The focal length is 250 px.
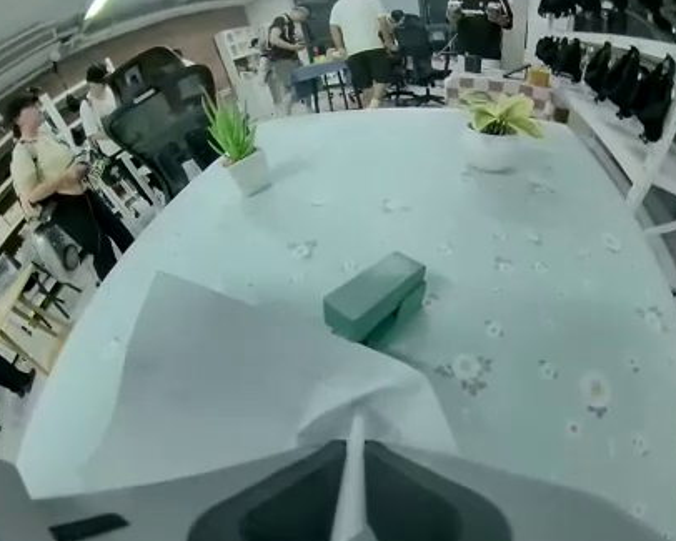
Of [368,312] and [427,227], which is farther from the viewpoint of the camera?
[427,227]

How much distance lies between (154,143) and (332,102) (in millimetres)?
3450

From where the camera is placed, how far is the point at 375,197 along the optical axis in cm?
24.6

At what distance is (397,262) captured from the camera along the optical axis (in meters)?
0.141

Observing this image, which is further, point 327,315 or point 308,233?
point 308,233

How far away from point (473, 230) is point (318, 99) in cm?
458.5

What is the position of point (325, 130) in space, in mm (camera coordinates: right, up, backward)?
(-24, 248, -427)

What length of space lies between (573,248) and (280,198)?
292 mm

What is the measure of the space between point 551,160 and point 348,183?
0.264 meters

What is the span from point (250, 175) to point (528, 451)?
0.356 metres

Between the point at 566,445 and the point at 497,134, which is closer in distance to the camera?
the point at 566,445

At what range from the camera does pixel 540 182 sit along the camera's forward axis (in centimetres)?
22.2

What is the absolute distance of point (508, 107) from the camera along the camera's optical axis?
18.7cm

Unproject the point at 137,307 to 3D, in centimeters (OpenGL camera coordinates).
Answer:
(-21.3, -3.0, -22.5)

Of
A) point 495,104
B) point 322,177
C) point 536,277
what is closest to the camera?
point 536,277

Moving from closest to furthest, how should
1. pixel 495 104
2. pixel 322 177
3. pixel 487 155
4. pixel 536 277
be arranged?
pixel 536 277, pixel 495 104, pixel 487 155, pixel 322 177

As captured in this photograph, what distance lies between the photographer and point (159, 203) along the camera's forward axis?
7.802ft

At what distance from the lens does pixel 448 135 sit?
328 millimetres

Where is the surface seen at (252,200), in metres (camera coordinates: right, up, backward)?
(-0.104, 0.087, -0.302)

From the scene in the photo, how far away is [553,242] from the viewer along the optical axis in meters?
0.165

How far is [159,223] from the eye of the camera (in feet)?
1.140

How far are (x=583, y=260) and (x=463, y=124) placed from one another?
305 millimetres

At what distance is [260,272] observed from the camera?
20.8 cm
